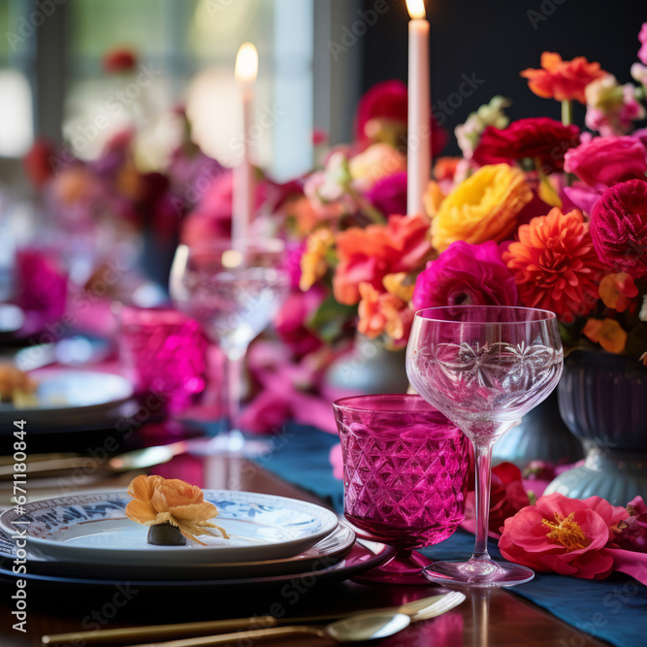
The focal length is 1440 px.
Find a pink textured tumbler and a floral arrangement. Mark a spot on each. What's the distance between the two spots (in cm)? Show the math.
Pink textured tumbler: pixel (402, 476), depth ≈ 88.0 cm
Floral arrangement: pixel (611, 229), depth ≈ 89.6 cm
Difference across the image ≈ 20.0 cm
Depth difference = 89.6 - 88.0 = 1.6 cm
Distance = √(difference across the image² + depth difference²) = √(20.0² + 1.6²) = 20.1 cm
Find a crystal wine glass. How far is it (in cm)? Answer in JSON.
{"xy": [483, 399], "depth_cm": 84.5}
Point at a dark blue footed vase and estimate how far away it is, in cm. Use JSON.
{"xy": [628, 434], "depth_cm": 96.6}
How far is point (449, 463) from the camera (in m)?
0.90
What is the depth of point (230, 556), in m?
0.80
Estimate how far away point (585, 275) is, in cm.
93.1
